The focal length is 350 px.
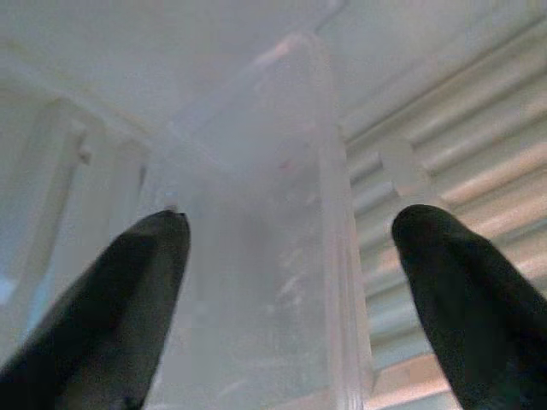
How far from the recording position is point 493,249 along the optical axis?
7.1cm

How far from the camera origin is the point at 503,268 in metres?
0.066

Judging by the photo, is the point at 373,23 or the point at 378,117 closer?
the point at 373,23

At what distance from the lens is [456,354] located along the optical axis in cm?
7.2

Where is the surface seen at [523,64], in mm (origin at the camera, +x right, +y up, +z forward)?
(194, 106, 269)

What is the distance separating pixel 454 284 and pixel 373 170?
0.833ft

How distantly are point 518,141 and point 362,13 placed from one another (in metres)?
0.145

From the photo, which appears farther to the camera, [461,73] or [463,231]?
[461,73]

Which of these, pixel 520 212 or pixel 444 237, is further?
pixel 520 212

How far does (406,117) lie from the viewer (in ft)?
0.997

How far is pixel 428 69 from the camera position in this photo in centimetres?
26.8

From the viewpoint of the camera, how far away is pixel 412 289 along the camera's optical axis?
8.9 cm

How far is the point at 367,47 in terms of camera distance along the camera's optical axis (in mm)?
247

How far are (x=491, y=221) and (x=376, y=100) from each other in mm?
125

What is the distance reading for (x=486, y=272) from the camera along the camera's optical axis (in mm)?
65

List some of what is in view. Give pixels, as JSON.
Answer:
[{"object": "clear container", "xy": [256, 255]}]

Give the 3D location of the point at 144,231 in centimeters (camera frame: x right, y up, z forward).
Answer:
(-2.8, -0.7, 7.5)

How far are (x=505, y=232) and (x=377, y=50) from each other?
15.4 centimetres
